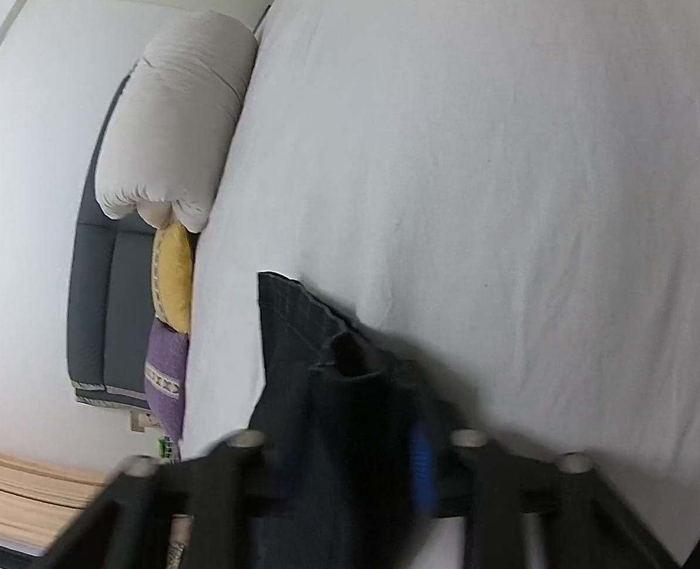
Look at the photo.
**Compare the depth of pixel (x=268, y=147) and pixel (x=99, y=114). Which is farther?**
pixel (x=99, y=114)

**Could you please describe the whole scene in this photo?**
The photo, tilted on its side, shows a bed with a white sheet and a dark grey padded headboard. A rolled white pillow or quilt, a yellow cushion and a purple cushion rest by the headboard. A dark piece of fabric, which looks like clothing, lies on the sheet near the black gripper.

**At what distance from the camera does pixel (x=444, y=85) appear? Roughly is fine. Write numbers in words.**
seventeen centimetres

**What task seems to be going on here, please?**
Handling or folding dark clothing on a bed

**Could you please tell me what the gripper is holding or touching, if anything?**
It appears to be touching dark fabric

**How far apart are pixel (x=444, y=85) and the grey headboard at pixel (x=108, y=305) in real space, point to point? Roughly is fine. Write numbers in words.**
two hundred sixteen centimetres

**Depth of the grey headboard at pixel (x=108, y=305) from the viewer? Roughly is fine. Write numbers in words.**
one hundred seventy-six centimetres

